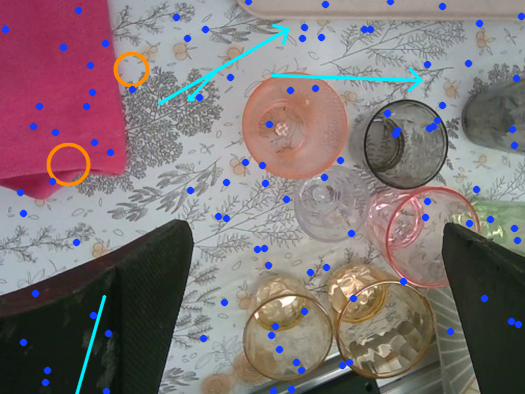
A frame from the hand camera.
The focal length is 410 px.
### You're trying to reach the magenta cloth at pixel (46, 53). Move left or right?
Left

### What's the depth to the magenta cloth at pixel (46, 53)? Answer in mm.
About 324 mm

